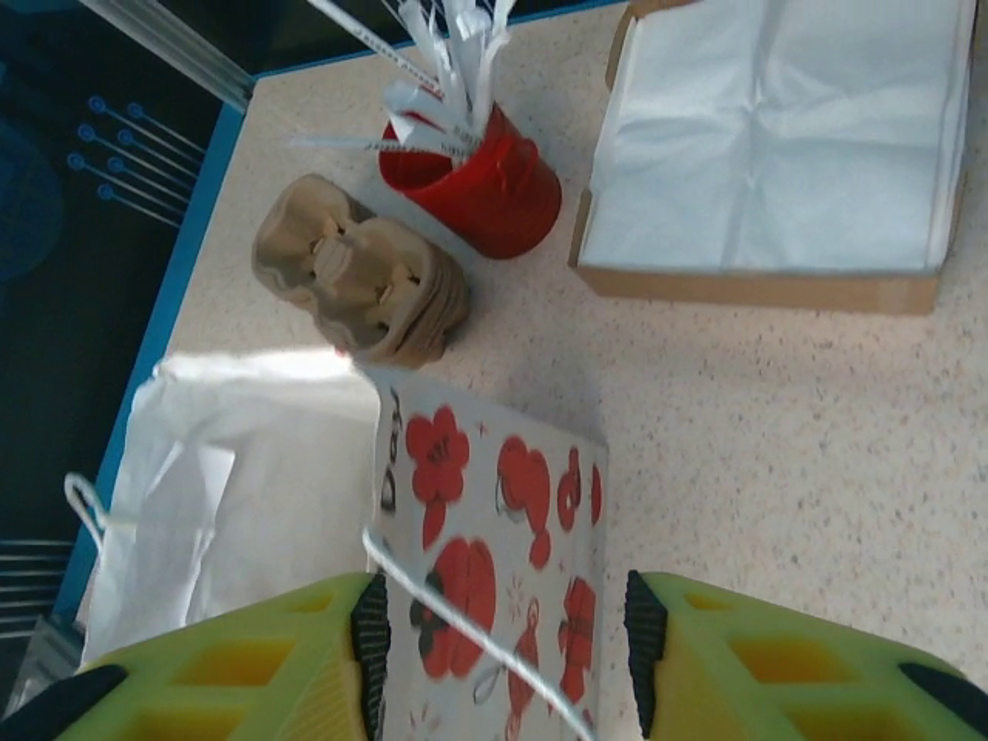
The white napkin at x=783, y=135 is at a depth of 0.364 m.
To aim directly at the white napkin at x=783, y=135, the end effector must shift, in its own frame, up.
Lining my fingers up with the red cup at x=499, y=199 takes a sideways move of 0.001 m left.
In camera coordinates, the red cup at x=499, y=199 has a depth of 0.434 m.
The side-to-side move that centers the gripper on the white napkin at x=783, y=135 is 0.172 m right.
